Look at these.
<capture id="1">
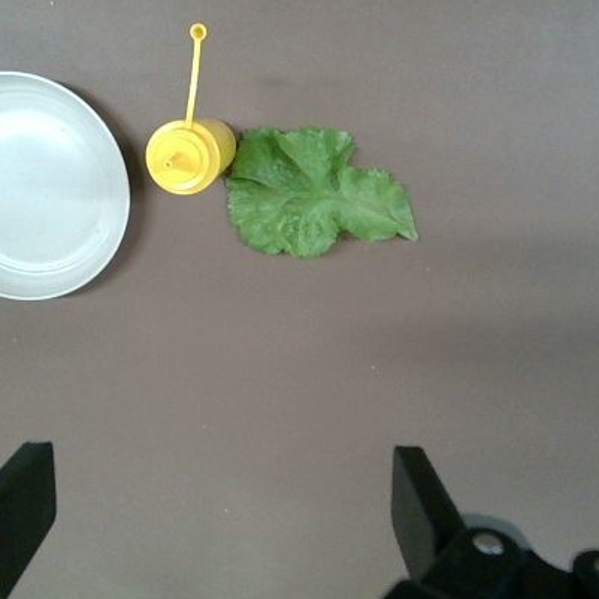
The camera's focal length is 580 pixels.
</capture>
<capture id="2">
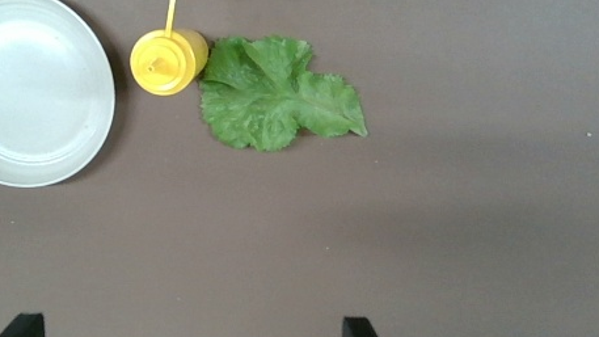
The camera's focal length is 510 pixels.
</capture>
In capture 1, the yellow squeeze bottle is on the left.
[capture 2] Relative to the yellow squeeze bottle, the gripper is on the right.
